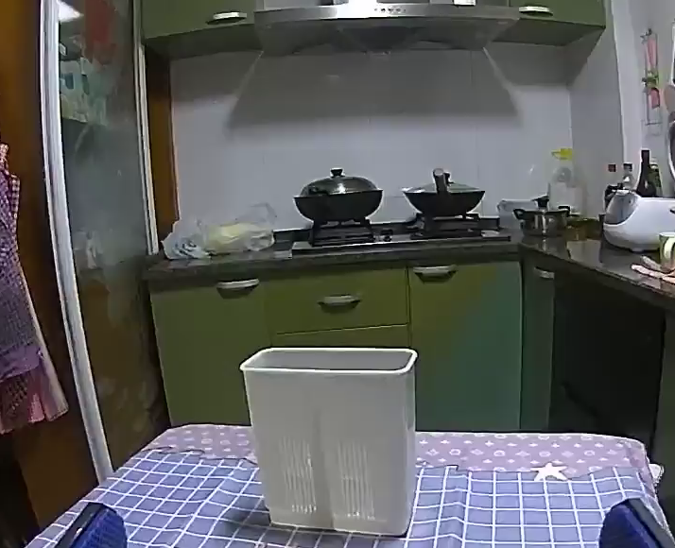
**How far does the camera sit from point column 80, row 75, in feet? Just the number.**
4.9

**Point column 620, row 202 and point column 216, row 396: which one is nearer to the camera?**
point column 620, row 202

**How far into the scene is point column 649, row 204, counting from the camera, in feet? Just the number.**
4.9

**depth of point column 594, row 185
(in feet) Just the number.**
7.3

